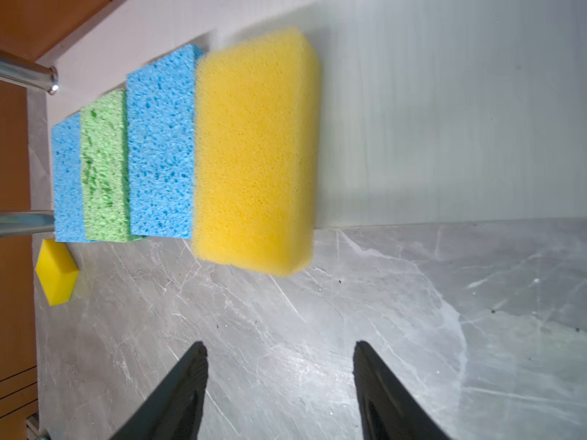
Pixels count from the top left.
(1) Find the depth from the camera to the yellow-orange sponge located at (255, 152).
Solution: Maybe 124 mm.
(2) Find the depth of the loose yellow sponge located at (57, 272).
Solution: Maybe 379 mm.
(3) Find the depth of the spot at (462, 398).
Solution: Maybe 170 mm.
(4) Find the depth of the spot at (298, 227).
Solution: Maybe 120 mm.
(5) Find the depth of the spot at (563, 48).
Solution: Maybe 94 mm.
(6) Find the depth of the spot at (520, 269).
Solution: Maybe 155 mm.
